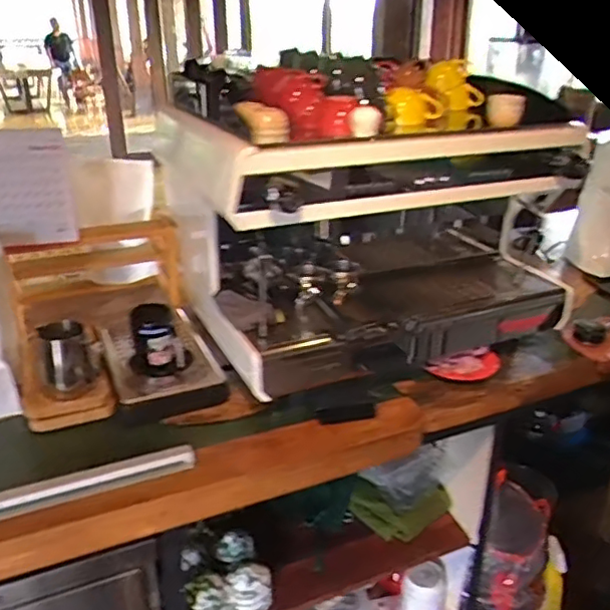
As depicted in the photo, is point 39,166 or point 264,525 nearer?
point 39,166

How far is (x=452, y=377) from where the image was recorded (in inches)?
47.70

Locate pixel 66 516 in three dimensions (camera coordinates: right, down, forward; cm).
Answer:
(-33.2, 29.4, 85.6)

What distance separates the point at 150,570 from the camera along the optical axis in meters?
1.054

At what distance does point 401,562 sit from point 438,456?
9.71 inches

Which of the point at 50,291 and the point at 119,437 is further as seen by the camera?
the point at 50,291

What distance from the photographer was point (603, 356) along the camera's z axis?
4.740ft

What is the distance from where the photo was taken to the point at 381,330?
107.8 cm

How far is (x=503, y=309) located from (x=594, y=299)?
50.2 centimetres

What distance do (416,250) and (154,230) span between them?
0.560 metres

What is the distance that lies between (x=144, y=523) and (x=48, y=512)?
133 mm

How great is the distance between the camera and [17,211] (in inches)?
45.78

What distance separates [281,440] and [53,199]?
0.633 metres

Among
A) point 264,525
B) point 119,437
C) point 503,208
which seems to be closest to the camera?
point 119,437

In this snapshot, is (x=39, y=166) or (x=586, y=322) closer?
(x=39, y=166)

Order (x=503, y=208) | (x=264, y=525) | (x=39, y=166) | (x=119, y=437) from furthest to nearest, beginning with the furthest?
(x=503, y=208), (x=264, y=525), (x=39, y=166), (x=119, y=437)

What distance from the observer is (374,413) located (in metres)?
1.073

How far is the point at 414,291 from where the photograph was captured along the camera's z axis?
133.6cm

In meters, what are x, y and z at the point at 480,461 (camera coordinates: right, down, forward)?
(0.405, 0.361, 1.423)

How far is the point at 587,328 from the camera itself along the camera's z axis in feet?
4.898

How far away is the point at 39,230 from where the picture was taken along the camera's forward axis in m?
1.179

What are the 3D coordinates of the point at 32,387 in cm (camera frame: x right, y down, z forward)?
(-45.5, 13.8, 102.7)

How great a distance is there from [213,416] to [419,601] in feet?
2.800
